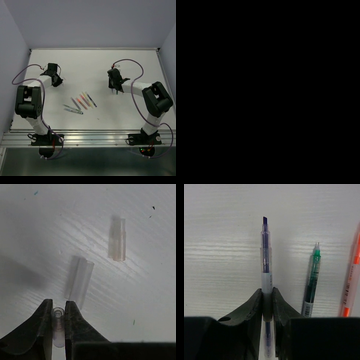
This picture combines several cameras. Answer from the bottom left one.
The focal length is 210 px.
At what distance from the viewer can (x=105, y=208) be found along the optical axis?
163 mm

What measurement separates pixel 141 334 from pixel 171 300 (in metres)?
0.046

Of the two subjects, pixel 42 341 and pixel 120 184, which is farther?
pixel 120 184

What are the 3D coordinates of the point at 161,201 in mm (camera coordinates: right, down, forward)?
(59, -56, 178)

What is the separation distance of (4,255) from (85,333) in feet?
0.302

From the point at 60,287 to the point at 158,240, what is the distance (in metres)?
0.094

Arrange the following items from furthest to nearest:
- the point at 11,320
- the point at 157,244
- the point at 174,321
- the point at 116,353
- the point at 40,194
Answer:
the point at 174,321 > the point at 157,244 > the point at 11,320 > the point at 40,194 > the point at 116,353

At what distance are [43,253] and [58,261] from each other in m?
0.013

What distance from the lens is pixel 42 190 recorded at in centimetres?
14.2

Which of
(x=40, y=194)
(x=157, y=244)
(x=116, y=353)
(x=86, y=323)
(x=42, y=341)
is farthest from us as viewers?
(x=157, y=244)

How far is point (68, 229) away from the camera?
0.157m

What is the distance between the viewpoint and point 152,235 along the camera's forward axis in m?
0.185

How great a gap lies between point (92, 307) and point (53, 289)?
0.041 m

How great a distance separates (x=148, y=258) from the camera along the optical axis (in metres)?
0.191

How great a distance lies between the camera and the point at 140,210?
6.84 inches

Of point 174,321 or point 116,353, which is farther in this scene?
point 174,321

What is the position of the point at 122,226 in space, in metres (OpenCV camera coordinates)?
(0.027, -0.035, 0.171)

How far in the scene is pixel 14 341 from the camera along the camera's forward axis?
0.244 feet

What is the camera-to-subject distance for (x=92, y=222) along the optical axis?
0.162 m

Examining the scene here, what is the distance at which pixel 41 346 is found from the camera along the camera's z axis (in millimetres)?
72

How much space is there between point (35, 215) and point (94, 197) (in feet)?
0.146

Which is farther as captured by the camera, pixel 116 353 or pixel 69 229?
pixel 69 229

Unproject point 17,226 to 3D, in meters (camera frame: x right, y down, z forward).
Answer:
(-0.049, -0.032, 0.143)
